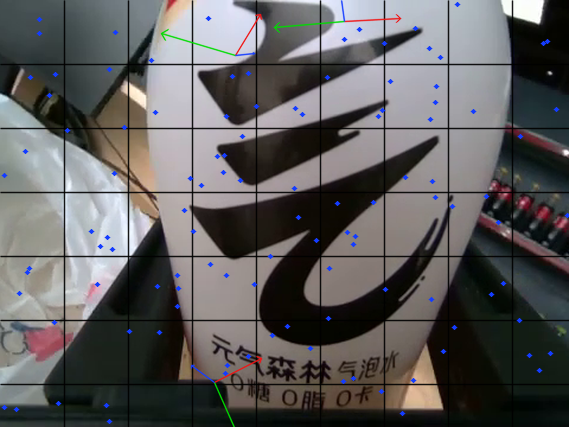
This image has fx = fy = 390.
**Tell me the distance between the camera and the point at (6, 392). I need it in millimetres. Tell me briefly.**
The camera depth at the point at (6, 392) is 172 mm.

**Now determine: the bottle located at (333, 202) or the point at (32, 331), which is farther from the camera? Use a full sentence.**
Of the bottle located at (333, 202) and the point at (32, 331), the more distant from the viewpoint is the point at (32, 331).

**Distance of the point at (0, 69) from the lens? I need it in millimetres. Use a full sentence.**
The camera is separated from the point at (0, 69) by 714 mm.

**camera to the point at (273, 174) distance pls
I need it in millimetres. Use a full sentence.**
The camera sees the point at (273, 174) at a depth of 61 mm.

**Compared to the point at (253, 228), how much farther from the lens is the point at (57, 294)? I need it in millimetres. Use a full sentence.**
Subtracting the depth of the point at (253, 228) from that of the point at (57, 294) gives 275 mm.

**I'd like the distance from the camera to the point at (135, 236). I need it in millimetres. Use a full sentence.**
The range from the camera to the point at (135, 236) is 308 mm.

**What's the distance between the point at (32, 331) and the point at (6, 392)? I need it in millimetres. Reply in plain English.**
Straight-line distance, the point at (32, 331) to the point at (6, 392): 142 mm.

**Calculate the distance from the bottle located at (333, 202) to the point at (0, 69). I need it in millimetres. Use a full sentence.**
The 3D distance between the bottle located at (333, 202) and the point at (0, 69) comes to 894 mm.

